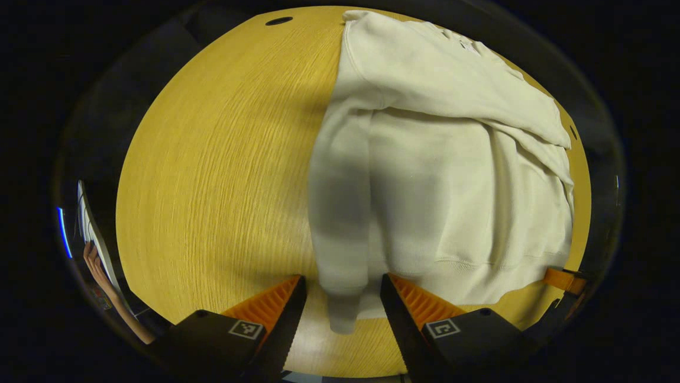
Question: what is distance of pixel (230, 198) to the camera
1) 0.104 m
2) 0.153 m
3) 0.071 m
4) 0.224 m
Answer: 2

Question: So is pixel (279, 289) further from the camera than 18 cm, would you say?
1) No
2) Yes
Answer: 1

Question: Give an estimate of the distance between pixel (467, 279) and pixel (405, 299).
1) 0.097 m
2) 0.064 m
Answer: 1

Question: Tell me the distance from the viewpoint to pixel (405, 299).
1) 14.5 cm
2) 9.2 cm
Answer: 2

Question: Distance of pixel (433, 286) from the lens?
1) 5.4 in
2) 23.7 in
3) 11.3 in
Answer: 1

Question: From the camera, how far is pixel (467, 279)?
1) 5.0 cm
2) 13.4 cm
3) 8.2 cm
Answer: 2

